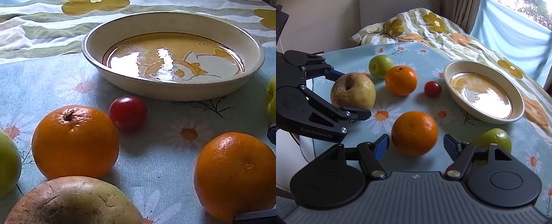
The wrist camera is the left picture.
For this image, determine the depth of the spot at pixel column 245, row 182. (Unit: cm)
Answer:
about 16.1 centimeters
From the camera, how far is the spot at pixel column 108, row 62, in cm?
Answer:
about 34.2 centimeters
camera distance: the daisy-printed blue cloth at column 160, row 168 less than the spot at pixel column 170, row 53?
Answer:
yes
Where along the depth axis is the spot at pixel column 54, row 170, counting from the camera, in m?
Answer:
about 0.188 meters
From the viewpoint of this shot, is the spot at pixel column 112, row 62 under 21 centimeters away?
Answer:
no
